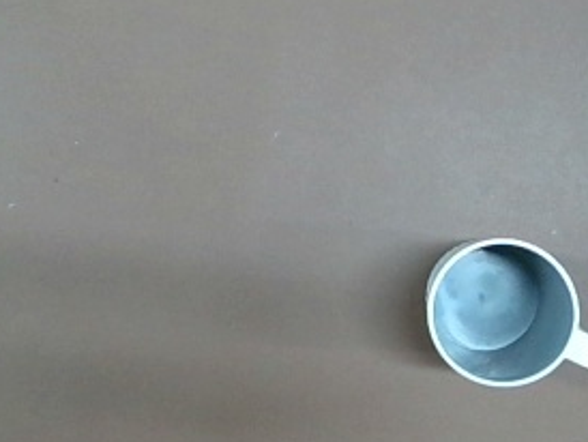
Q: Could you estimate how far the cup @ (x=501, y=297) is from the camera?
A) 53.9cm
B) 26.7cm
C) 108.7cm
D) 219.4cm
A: A) 53.9cm
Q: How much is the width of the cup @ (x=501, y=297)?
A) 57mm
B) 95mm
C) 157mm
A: B) 95mm
